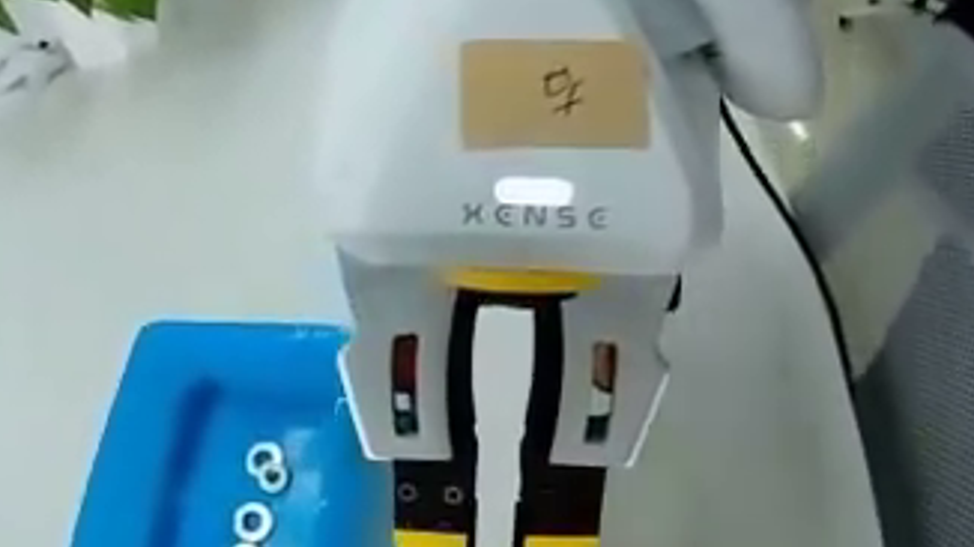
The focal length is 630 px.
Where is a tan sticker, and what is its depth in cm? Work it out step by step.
Pixel: (530, 91)
Opposite edges: (461, 94), (646, 94)
Span in the image = 646 - 461 = 185 px
Physical span ≈ 2.5 cm
Depth = focal length * physical span / span in the image = 630 * 2.5 / 185 = 8.5 cm
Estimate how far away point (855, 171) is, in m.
0.344
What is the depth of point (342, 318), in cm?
34.7
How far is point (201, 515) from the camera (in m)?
0.271
